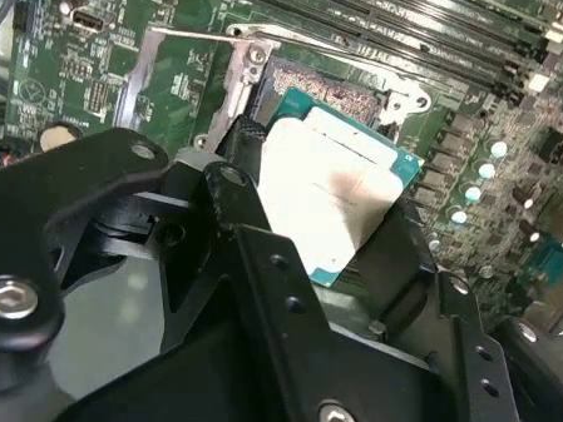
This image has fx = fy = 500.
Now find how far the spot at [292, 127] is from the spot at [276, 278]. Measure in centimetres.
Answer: The distance is about 6.4 centimeters.
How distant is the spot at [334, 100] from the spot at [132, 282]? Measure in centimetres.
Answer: About 13.3 centimeters.
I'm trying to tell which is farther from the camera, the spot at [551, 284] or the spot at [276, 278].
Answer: That's the spot at [551, 284].
